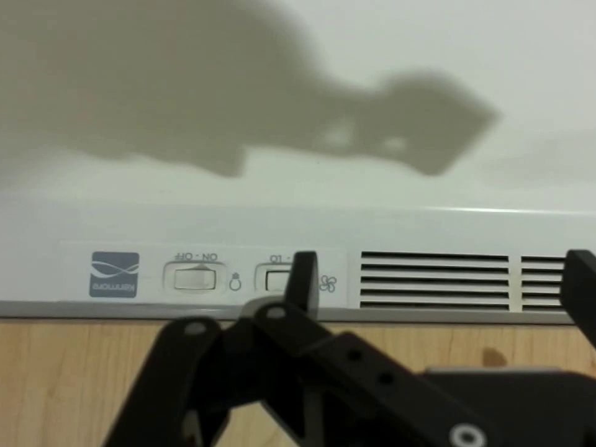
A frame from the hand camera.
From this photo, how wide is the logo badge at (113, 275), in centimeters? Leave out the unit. 2.3
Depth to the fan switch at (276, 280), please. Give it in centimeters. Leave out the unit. 23.8
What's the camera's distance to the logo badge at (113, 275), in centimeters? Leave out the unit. 23.0
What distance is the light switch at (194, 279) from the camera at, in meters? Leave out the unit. 0.233
